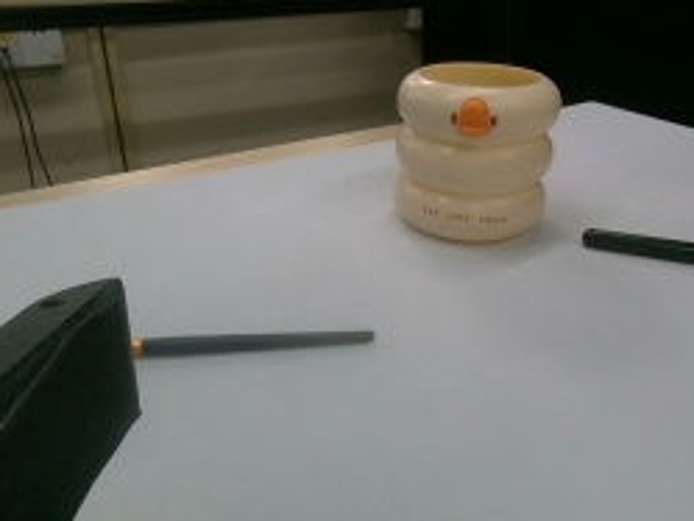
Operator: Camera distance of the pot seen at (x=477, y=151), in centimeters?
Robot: 36.1 centimeters
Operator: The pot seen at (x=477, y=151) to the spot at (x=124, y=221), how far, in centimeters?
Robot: 24.4 centimeters
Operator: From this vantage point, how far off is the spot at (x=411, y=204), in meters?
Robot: 0.399 meters
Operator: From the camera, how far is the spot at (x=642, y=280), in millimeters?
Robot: 348 millimeters
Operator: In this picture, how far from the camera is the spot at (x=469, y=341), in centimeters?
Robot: 29.7 centimeters
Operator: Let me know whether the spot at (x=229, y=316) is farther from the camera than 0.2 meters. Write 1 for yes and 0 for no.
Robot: 1
